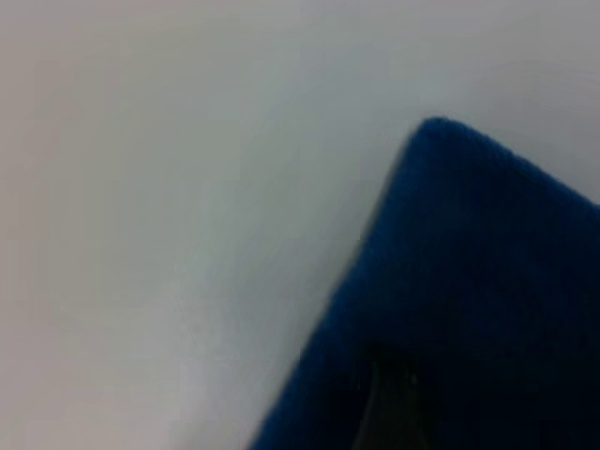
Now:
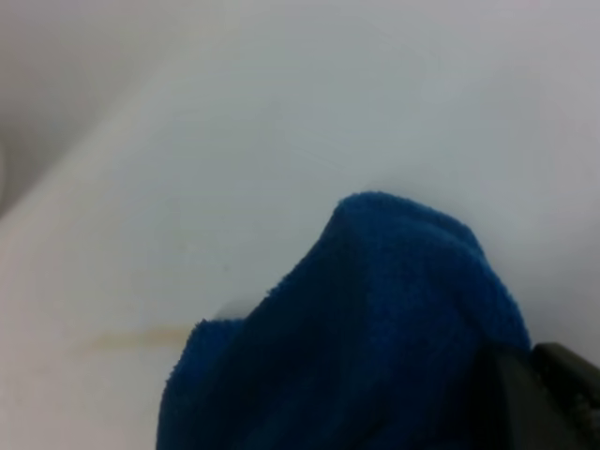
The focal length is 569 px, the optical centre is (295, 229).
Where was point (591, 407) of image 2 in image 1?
on the gripper
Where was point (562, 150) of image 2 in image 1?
out of view
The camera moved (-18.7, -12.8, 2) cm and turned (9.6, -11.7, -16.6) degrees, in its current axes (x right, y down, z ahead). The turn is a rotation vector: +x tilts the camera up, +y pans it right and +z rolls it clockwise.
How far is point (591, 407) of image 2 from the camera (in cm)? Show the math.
In image 1: it moves with the camera, so can't triangulate
Estimated depth ≈ 10.7 cm
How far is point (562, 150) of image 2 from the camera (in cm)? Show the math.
In image 1: out of view, so can't triangulate
Estimated depth ≈ 17.0 cm
